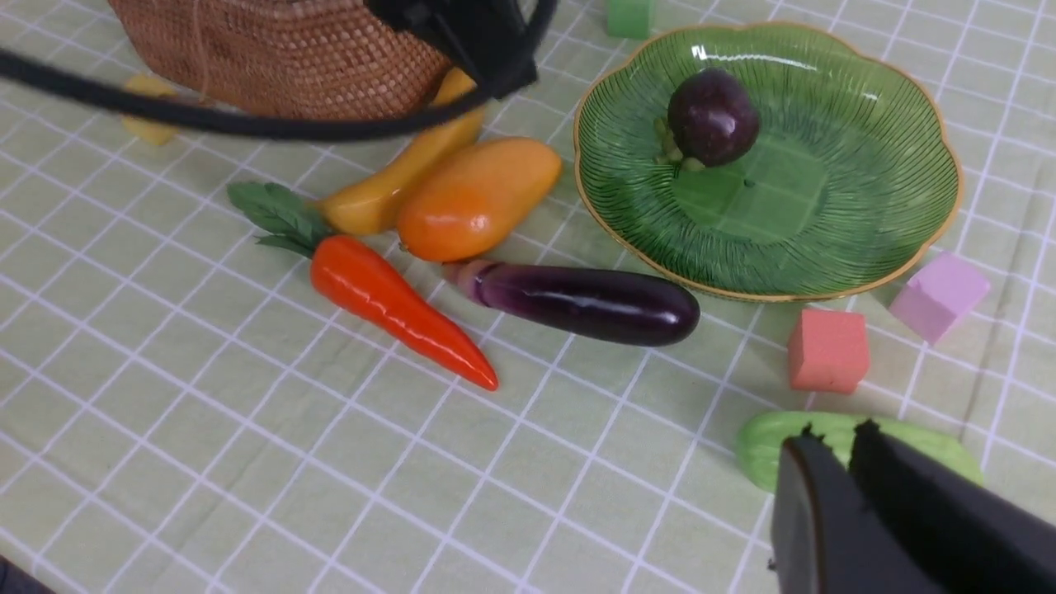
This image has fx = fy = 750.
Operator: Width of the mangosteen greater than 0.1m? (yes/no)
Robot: no
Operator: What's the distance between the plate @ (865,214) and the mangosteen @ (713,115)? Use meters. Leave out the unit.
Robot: 0.130
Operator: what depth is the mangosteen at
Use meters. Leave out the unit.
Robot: 0.483
